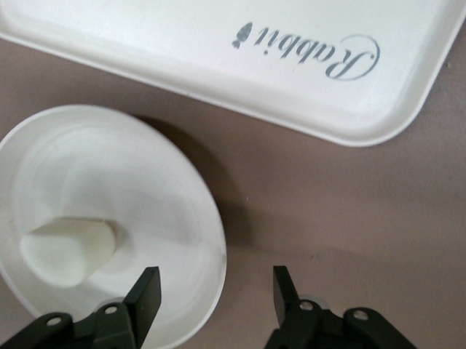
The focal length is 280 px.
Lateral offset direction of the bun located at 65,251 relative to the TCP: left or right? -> left
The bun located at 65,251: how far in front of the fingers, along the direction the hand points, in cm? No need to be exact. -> 4
